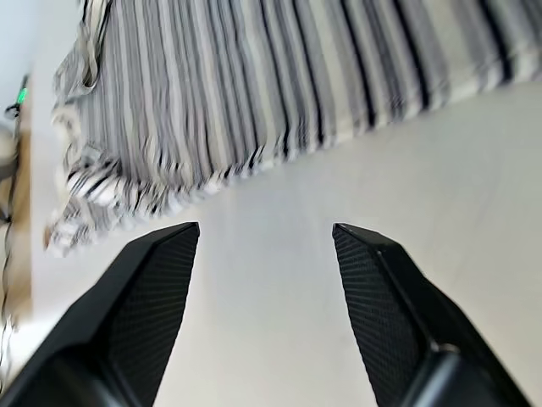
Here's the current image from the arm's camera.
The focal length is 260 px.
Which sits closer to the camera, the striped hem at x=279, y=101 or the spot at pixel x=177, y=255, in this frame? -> spot at pixel x=177, y=255
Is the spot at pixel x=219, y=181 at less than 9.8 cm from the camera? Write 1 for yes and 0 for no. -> 0
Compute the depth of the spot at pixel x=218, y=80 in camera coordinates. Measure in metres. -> 0.185
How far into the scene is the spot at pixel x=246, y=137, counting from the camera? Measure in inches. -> 6.6
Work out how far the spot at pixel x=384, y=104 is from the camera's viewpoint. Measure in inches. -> 4.7
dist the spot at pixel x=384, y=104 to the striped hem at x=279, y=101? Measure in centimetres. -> 6.0
